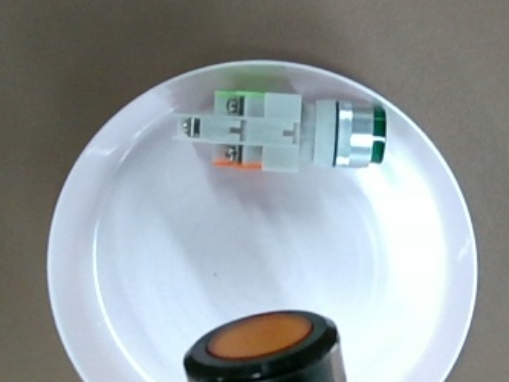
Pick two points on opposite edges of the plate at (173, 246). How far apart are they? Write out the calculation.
Actual size ≈ 18.3 cm
Edge pixels: (48, 262), (474, 239)
Size in pixels = √((474 − 48)² + (262 − 239)²) = 427 px
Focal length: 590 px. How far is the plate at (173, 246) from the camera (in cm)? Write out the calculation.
Depth = focal length × actual size ÷ size in pixels = 590 × 18.3 ÷ 427 = 25.3 cm
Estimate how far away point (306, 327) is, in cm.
13.5
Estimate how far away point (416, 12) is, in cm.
25.4
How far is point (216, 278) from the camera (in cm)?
26.9
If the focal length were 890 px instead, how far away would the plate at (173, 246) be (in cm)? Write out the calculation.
Depth = focal length × actual size ÷ size in pixels = 890 × 18.3 ÷ 427 = 38.1 cm
